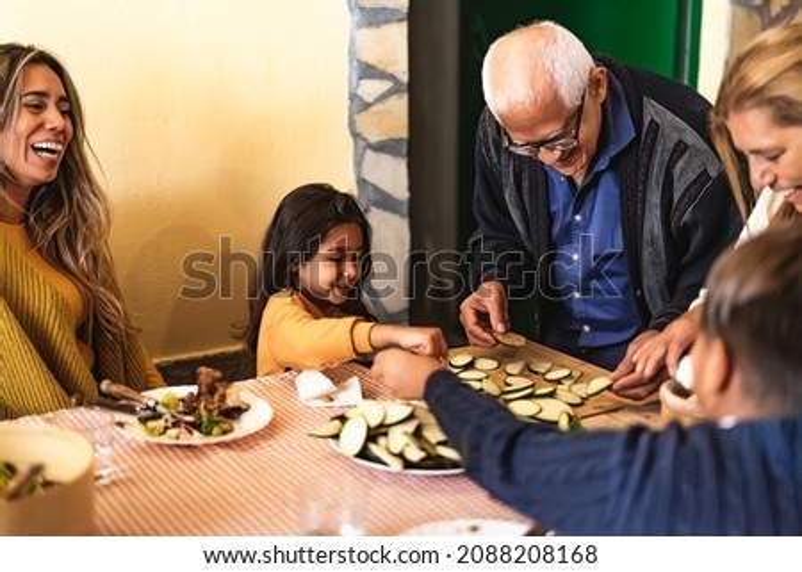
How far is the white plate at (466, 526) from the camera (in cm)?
128.4
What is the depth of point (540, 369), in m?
2.004
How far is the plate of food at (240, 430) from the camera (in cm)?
162.6
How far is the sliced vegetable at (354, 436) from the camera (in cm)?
151.6
